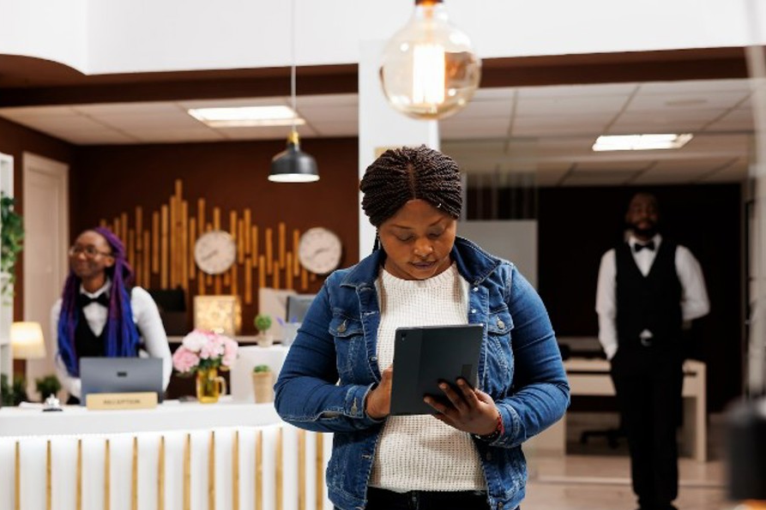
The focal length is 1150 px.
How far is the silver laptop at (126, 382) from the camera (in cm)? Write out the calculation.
Edge pixels: (80, 380), (163, 376)
True size ~ 34.6 cm
Size in pixels = sqrt((163 - 80)**2 + (380 - 376)**2) = 83 px
Distance from the camera = focal length * true size / size in pixels = 1150 * 34.6 / 83 = 479.4 cm
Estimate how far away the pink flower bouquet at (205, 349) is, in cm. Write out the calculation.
Edge pixels: (173, 353), (237, 353)
True size ~ 27.5 cm
Size in pixels = 237 - 173 = 64 px
Distance from the camera = focal length * true size / size in pixels = 1150 * 27.5 / 64 = 494.1 cm
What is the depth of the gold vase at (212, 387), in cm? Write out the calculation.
Edge pixels: (210, 367), (210, 403)
True size ~ 15.5 cm
Size in pixels = 403 - 367 = 36 px
Distance from the camera = focal length * true size / size in pixels = 1150 * 15.5 / 36 = 495.1 cm
